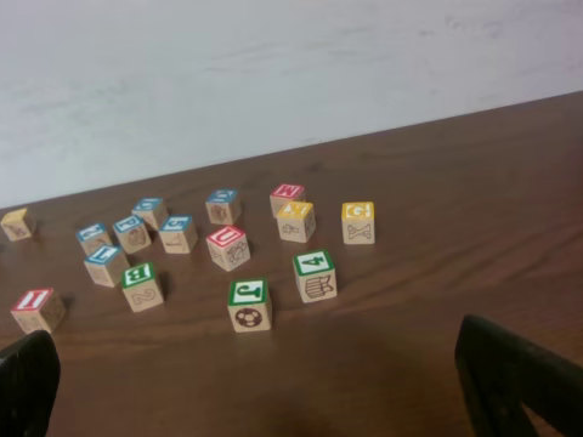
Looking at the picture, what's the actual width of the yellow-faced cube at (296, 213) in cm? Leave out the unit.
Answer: 3.9
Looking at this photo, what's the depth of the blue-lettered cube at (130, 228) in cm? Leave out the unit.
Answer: 44.3
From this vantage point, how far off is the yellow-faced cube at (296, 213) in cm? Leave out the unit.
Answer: 40.2
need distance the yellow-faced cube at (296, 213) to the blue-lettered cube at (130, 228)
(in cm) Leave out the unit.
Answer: 18.7
